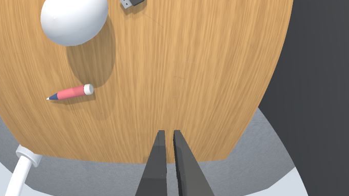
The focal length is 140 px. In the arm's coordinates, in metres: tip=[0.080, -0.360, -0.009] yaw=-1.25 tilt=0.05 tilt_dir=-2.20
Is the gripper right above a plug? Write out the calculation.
Plug: pixel (131, 1)
Where the gripper would land: (163, 86)
Error right in the image: about -0.034 m
Error up in the image: about 0.111 m
Image right, in the arm's axes = (cos(yaw), sin(yaw)) = (cos(-1.25), sin(-1.25)) = (0.315, -0.949)
Image up, in the arm's axes = (-sin(yaw), cos(yaw)) = (0.949, 0.315)
Move = error right * image right + error up * image up = -0.034 * (0.315, -0.949) + 0.111 * (0.949, 0.315) = (0.095, 0.067) m
Target = tip + move = (0.080, -0.360) + (0.095, 0.067) = (0.175, -0.293) m
Length of the move = sqrt(0.095^2 + 0.067^2) = 0.116 m
Lined up (within 0.02 m)? 0.116 >= 0.02, so no
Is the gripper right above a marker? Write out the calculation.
Marker: pixel (72, 92)
Where the gripper would land: (163, 86)
Error right in the image: about -0.125 m
Error up in the image: about 0.008 m (as if seen from straight overhead; perspective puts the point's pixel below the landing spot)
Image right, in the arm's axes = (cos(yaw), sin(yaw)) = (cos(-1.25), sin(-1.25)) = (0.315, -0.949)
Image up, in the arm's axes = (-sin(yaw), cos(yaw)) = (0.949, 0.315)
Move = error right * image right + error up * image up = -0.125 * (0.315, -0.949) + 0.008 * (0.949, 0.315) = (-0.032, 0.121) m
Target = tip + move = (0.080, -0.360) + (-0.032, 0.121) = (0.048, -0.239) m
Length of the move = sqrt((-0.032)^2 + 0.121^2) = 0.125 m
Lined up (within 0.02 m)? 0.125 >= 0.02, so no
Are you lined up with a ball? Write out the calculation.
Ball: pixel (72, 19)
Where the gripper would land: (163, 86)
Error right in the image: about -0.072 m
Error up in the image: about 0.102 m
Image right, in the arm's axes = (cos(yaw), sin(yaw)) = (cos(-1.25), sin(-1.25)) = (0.315, -0.949)
Image up, in the arm's axes = (-sin(yaw), cos(yaw)) = (0.949, 0.315)
Move = error right * image right + error up * image up = -0.072 * (0.315, -0.949) + 0.102 * (0.949, 0.315) = (0.074, 0.100) m
Target = tip + move = (0.080, -0.360) + (0.074, 0.100) = (0.154, -0.260) m
Length of the move = sqrt(0.074^2 + 0.100^2) = 0.124 m
Lined up (within 0.02 m)? 0.124 >= 0.02, so no
